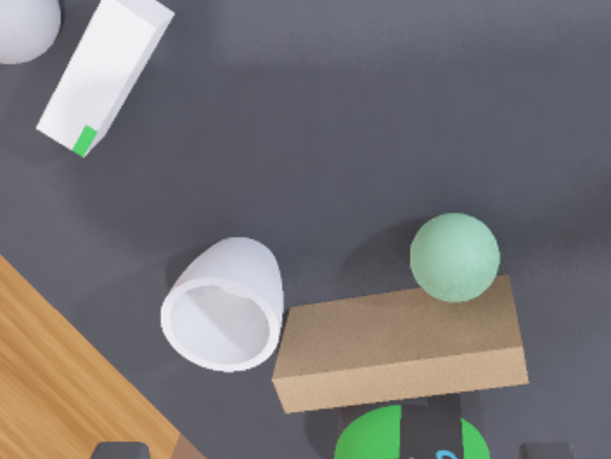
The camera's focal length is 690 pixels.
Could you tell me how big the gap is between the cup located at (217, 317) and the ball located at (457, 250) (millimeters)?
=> 61 millimeters
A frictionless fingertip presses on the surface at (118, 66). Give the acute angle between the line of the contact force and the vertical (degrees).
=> 1°
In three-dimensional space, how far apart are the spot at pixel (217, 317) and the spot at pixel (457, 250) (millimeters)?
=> 126 millimeters
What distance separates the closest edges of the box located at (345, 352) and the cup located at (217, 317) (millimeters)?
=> 6 millimeters
